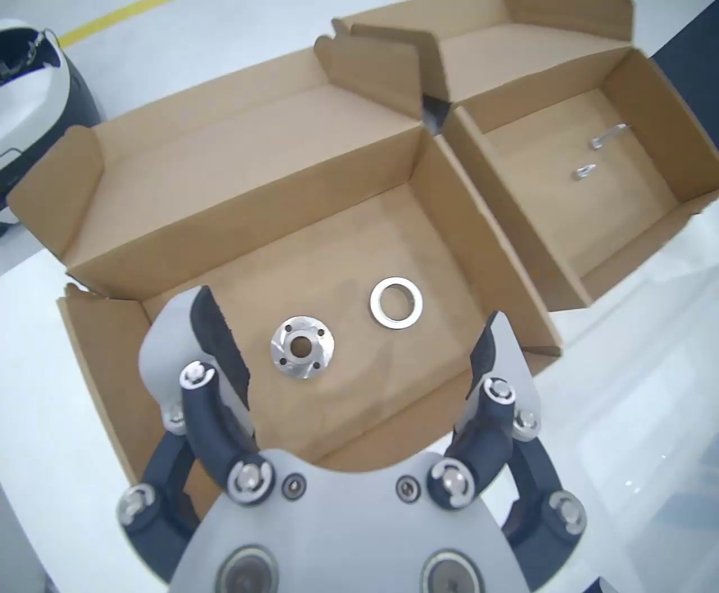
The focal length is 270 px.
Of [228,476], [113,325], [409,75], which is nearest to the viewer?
[228,476]

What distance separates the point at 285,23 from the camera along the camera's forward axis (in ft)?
3.754

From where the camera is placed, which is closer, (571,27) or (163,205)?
(163,205)

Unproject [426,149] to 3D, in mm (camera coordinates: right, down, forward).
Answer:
(69, -137, 241)

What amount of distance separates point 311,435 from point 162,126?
15.56 inches

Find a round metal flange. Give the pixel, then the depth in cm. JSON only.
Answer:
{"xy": [301, 348], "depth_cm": 24.6}

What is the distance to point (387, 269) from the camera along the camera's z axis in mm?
269

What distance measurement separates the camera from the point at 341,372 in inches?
9.73

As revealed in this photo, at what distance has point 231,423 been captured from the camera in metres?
0.070

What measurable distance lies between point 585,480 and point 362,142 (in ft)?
1.308

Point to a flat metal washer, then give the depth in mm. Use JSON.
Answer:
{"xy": [395, 300], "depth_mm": 263}

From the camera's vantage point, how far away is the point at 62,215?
19.5 centimetres

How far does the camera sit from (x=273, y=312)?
251mm

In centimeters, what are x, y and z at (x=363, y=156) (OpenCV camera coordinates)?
(1.1, -12.4, 22.9)

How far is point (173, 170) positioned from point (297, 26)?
1.449m

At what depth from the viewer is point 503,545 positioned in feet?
0.162

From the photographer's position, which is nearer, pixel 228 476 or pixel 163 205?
pixel 228 476

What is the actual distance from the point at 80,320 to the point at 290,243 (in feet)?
0.564

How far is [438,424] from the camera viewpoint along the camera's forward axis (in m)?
0.207
